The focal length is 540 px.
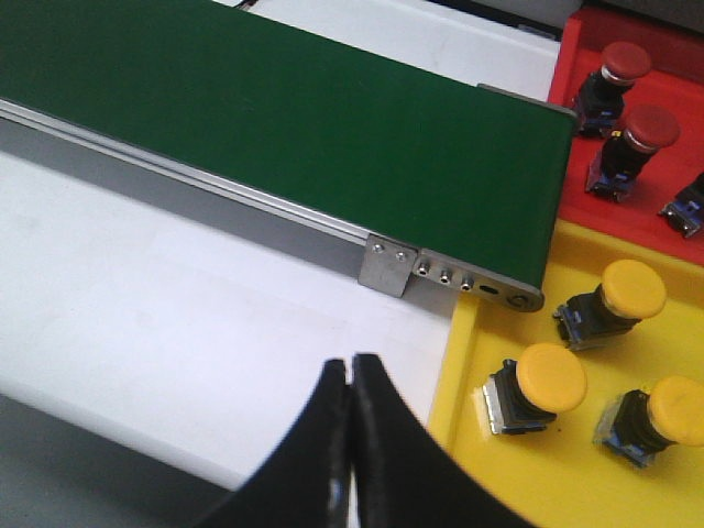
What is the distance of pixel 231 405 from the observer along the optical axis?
0.347 meters

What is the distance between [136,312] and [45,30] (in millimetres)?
224

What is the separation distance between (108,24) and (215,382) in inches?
10.98

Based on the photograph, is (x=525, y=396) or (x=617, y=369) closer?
(x=525, y=396)

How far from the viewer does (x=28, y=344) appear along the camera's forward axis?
0.355m

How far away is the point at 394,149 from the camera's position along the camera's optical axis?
14.62 inches

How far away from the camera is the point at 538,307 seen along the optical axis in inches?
13.19

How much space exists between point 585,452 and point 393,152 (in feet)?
0.759

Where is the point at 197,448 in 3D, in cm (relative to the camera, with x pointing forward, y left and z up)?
(33.3, 9.2, -12.0)

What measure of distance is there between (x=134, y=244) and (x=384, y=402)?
34.6 cm

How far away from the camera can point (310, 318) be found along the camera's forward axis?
0.381 meters

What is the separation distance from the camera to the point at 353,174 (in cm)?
35.8

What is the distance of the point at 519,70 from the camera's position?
52.1cm

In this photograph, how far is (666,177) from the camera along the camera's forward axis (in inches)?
18.30

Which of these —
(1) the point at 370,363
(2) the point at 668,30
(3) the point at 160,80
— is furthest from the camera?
(2) the point at 668,30

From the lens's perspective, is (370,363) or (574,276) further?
(574,276)

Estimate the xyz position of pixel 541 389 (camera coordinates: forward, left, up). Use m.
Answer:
(0.291, -0.103, -0.074)

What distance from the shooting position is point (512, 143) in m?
0.382

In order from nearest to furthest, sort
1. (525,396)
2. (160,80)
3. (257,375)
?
(525,396)
(257,375)
(160,80)

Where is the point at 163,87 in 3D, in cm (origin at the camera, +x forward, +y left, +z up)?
(38.0, 12.9, 11.4)

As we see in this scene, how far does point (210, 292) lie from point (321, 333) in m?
0.084

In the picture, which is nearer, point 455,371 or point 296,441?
point 296,441

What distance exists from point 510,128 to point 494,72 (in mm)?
155
